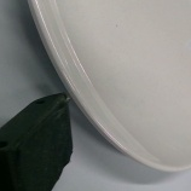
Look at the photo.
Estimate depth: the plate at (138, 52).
6.2 inches
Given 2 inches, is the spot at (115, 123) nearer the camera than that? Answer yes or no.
No
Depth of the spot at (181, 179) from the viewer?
7.0 inches
